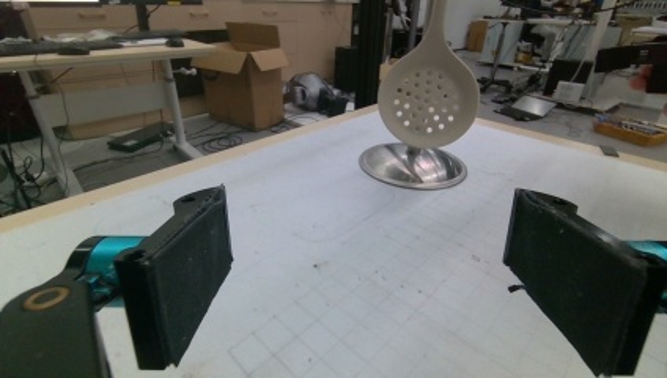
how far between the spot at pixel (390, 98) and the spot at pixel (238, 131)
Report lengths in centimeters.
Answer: 206
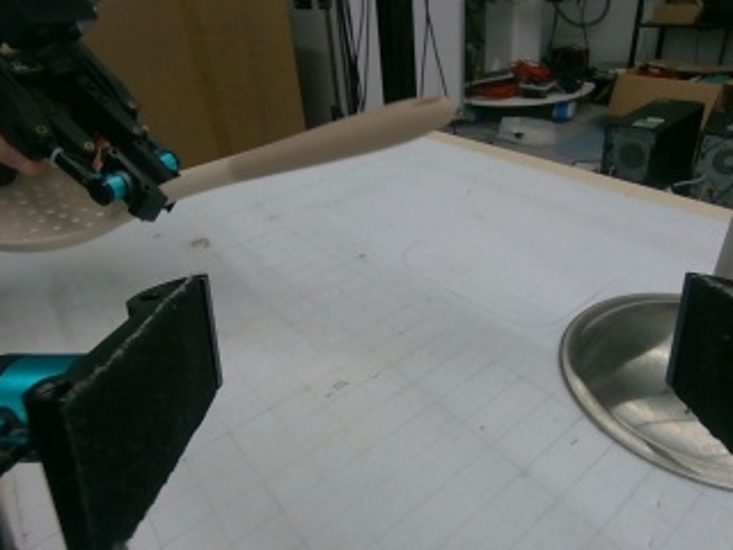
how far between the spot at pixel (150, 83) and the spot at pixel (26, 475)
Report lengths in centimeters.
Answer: 188
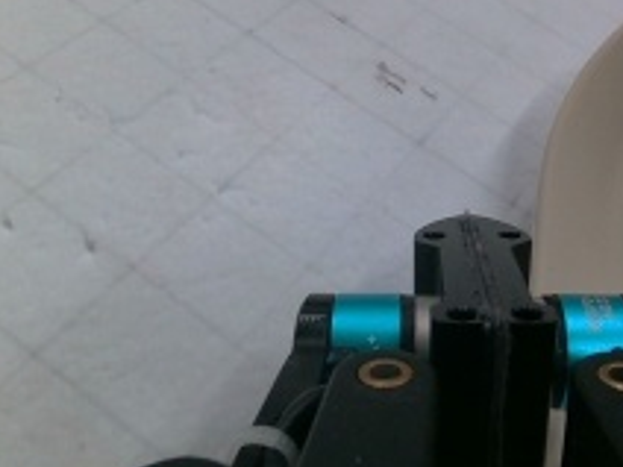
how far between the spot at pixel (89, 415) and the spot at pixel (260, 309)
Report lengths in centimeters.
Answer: 3
